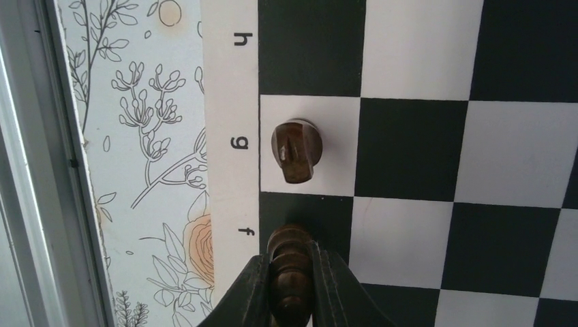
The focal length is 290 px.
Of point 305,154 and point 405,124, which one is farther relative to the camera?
point 405,124

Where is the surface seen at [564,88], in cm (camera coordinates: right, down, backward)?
(9.1, -2.6, -9.7)

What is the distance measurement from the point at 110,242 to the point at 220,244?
0.053 metres

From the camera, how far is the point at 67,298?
140 millimetres

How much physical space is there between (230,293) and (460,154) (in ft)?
0.297

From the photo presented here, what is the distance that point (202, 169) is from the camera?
11.9cm

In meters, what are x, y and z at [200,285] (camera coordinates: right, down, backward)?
(-0.041, 0.054, -0.131)

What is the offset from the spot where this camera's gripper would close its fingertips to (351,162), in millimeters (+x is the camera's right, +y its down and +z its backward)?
(21, -35, -15)

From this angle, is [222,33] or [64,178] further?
[64,178]

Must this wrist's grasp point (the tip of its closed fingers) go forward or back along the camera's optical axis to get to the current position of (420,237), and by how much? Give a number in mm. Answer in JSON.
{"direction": "forward", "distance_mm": 18}

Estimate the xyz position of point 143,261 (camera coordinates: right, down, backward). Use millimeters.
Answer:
(-67, 43, -132)

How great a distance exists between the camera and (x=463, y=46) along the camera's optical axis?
97 mm

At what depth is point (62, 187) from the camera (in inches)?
5.34

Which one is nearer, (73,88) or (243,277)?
(243,277)

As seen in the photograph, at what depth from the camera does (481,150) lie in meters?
0.104

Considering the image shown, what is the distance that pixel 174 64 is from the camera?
0.363 feet

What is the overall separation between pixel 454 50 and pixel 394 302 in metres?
0.099

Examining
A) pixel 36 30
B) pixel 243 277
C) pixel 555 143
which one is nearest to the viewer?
pixel 243 277

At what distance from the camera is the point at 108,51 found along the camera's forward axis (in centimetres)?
11.3

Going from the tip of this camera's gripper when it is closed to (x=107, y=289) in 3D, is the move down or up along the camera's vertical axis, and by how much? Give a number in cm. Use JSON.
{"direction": "down", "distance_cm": 2.9}

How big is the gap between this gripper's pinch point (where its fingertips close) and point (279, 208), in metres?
0.028

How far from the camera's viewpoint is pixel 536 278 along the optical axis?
0.112 meters

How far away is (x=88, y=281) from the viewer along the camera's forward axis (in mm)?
144

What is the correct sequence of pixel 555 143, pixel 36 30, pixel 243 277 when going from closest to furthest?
1. pixel 243 277
2. pixel 555 143
3. pixel 36 30

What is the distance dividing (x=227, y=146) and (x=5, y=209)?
0.350 ft

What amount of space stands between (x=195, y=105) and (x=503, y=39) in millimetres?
110

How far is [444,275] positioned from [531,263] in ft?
0.105
